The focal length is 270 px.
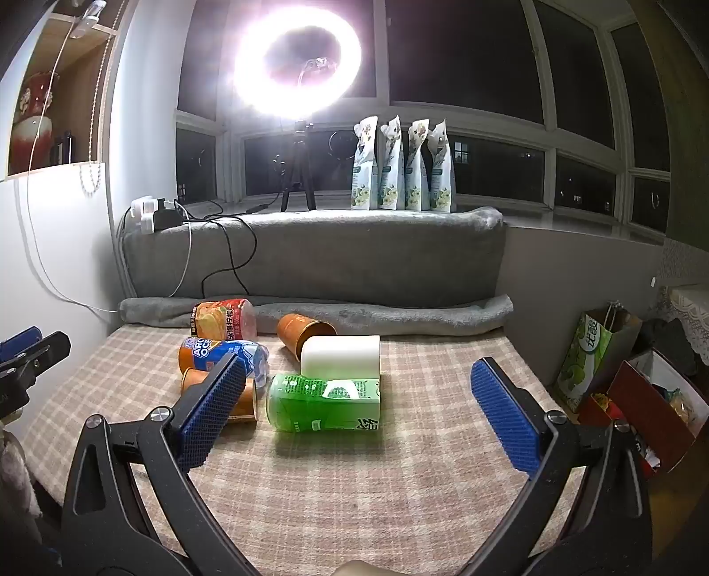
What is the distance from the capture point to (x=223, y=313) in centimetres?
38.3

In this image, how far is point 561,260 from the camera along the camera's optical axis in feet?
1.505

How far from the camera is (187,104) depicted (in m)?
0.732

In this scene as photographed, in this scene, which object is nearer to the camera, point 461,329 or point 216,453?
point 216,453

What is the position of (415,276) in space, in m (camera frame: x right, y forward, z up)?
(0.105, 0.480, 0.007)

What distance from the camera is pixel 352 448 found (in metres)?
0.249

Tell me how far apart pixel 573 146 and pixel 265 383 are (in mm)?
1697

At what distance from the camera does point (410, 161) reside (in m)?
0.578

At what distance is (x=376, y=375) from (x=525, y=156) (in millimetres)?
1357

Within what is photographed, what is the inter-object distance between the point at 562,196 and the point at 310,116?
1369 mm

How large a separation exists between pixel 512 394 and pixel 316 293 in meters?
0.438

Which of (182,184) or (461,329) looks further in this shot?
(182,184)

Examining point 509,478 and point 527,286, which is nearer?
point 509,478

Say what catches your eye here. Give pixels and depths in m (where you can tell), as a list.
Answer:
- green cup (325,401): 0.251 m
- red-orange cup (223,319): 0.379 m
- box (652,398)
- white cup (341,354): 0.311 m
- tripod (299,157): 0.504 m
- blue-orange cup (221,352)

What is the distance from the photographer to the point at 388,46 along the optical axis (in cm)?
91.0

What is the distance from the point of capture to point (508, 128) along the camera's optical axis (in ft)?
3.328

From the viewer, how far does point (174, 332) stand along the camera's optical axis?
0.454 metres

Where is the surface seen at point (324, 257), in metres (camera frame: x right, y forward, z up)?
(-0.055, 0.473, 0.040)
